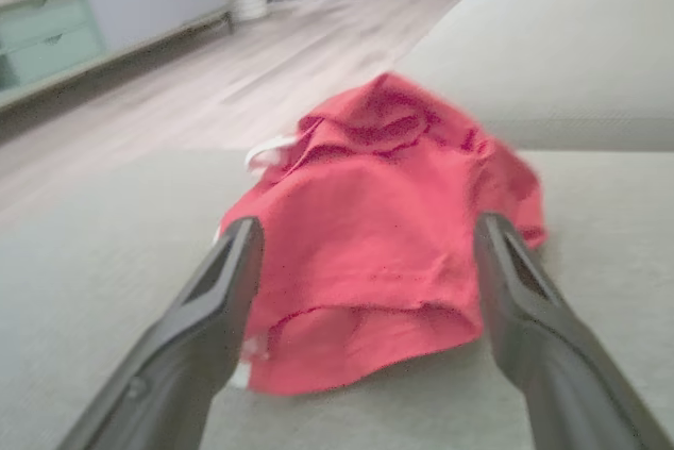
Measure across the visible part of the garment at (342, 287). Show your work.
Real span ~ 17.1 cm
Edges: (260, 391), (474, 121)
Apparent span = sqrt((474 - 260)**2 + (391 - 121)**2) = 345 px
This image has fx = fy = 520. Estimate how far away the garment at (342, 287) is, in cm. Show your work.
Depth = focal length * real span / apparent span = 520 * 17.1 / 345 = 25.8 cm
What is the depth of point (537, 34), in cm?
75.8
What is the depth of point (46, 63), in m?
2.159
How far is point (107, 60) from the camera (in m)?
2.425
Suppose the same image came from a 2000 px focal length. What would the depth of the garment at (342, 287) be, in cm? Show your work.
Depth = focal length * real span / apparent span = 2000 * 17.1 / 345 = 99.1 cm
